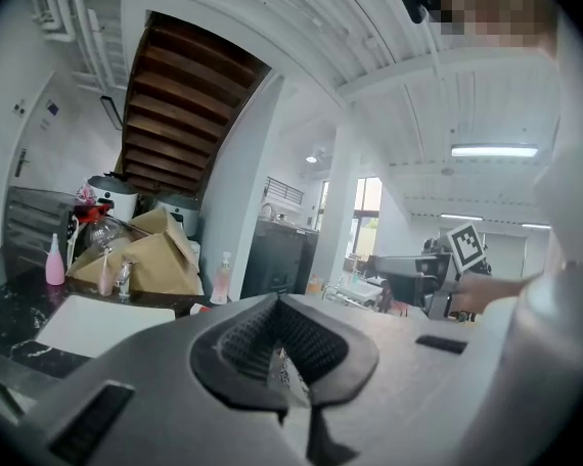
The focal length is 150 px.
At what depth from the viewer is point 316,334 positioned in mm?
70

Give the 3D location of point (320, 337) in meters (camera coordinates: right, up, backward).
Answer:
(0.015, -0.051, -0.067)

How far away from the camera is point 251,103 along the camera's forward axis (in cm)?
162.4

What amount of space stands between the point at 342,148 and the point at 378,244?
438.4cm

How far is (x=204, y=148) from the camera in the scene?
5.457ft

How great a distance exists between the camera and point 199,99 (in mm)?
1121

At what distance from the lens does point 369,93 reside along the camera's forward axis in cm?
109.1

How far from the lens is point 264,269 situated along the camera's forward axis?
4.213ft

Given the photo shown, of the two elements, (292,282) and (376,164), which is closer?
(292,282)

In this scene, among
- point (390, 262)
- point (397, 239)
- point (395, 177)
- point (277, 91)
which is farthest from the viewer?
point (397, 239)

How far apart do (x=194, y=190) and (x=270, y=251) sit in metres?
1.947

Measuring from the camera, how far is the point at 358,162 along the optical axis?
1565 mm

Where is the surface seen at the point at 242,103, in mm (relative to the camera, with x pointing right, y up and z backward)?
(-512, 1419, -1302)

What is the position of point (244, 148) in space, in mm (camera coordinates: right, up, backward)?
(-457, 842, -1355)

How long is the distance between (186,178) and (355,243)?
526.1 cm

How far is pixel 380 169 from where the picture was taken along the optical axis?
252.5 centimetres

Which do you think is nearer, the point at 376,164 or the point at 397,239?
the point at 376,164

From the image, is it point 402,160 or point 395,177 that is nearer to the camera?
point 402,160

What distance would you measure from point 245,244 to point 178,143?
1.781 m

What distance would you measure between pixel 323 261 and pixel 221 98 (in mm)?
2094

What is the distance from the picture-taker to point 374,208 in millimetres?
4730

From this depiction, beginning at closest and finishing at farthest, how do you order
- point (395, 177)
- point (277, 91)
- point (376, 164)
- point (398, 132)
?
1. point (277, 91)
2. point (398, 132)
3. point (376, 164)
4. point (395, 177)

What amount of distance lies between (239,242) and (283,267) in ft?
1.739
